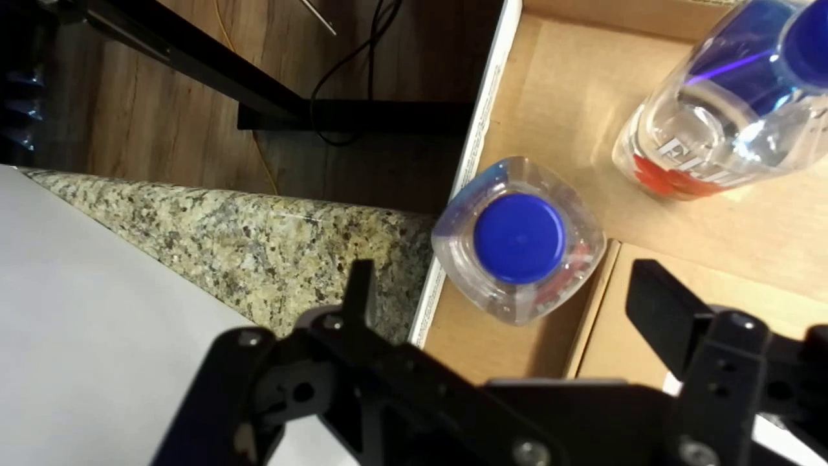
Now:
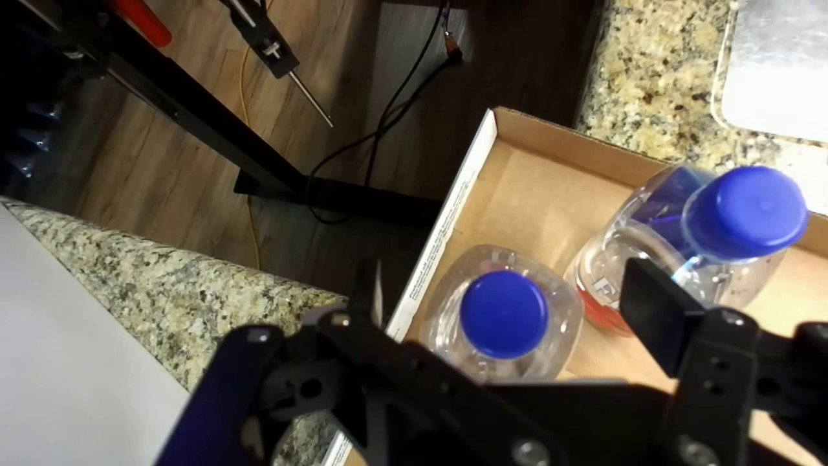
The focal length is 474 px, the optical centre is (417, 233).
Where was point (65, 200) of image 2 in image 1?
[75, 166]
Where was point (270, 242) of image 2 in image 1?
[285, 174]
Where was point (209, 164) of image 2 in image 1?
[206, 104]
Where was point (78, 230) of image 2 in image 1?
[106, 187]
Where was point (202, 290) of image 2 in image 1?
[244, 226]
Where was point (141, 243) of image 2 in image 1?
[172, 190]
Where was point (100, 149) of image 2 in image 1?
[93, 108]
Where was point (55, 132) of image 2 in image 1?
[43, 98]
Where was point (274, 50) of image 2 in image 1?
out of view
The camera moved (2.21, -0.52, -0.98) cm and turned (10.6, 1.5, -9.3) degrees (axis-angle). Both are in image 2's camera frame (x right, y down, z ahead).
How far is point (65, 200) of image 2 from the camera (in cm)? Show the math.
Same point in image 1: (75, 166)
Lens distortion: small
Corrected for the turn = (75, 166) rotated by (-10.6, -1.5, 9.3) degrees = (71, 198)
Shift in x = 71 - 65 = 6 px, too small to triangulate
Depth by eye ≈ 145.6 cm
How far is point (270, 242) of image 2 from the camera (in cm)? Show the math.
Same point in image 1: (285, 174)
Lens distortion: small
Corrected for the turn = (285, 174) rotated by (-10.6, -1.5, 9.3) degrees = (277, 240)
Shift in x = 277 - 270 = 7 px, too small to triangulate
Depth by eye ≈ 131.8 cm
